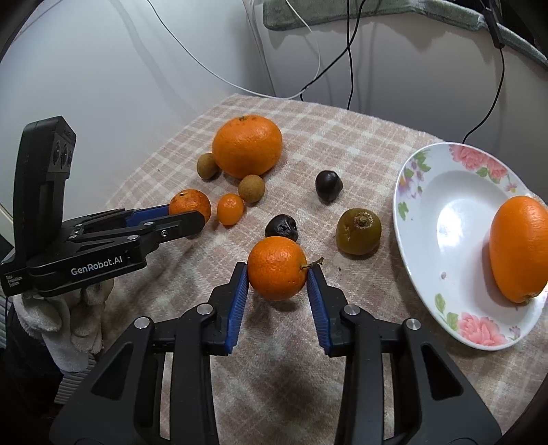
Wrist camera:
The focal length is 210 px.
> As the camera sees it, on which side, right or left, is the round orange fruit @ column 189, row 200 free to be touched without a sideways swipe also catching the green fruit @ column 358, row 226?
Left.
> A point one quarter of the way from the round orange fruit @ column 189, row 200 toward the green fruit @ column 358, row 226 lies on which side of the round orange fruit @ column 189, row 200, left or right?
Right.
